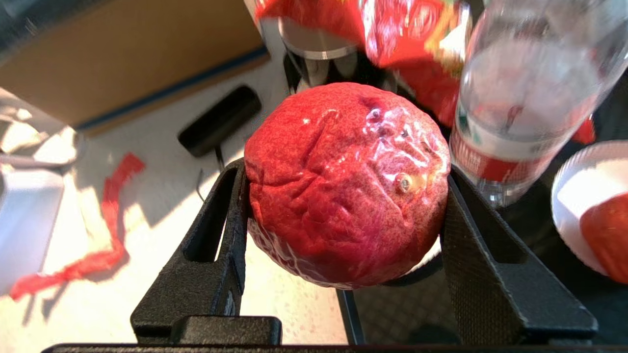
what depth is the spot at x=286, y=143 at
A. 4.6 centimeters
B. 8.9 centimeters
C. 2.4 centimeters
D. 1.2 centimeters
B
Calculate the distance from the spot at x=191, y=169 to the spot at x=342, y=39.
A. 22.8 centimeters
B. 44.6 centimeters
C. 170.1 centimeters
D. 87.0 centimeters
A
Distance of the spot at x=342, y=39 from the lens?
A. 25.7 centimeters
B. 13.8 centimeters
A
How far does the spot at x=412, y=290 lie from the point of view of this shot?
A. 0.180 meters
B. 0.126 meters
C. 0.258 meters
C
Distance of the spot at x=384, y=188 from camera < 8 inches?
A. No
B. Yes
B
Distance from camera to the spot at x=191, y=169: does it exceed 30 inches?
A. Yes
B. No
B
